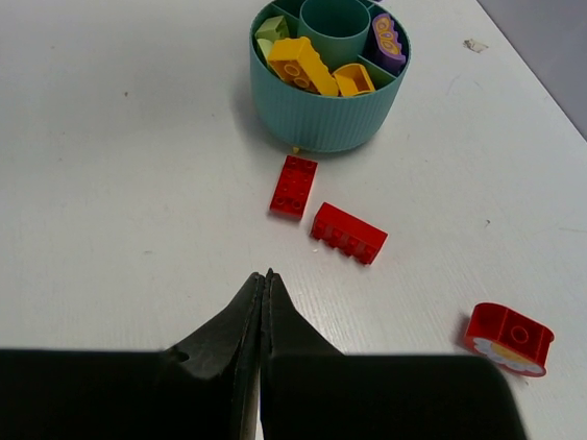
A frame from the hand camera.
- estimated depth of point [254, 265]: 37 centimeters
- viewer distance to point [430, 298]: 37 centimeters
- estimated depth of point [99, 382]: 3 centimeters
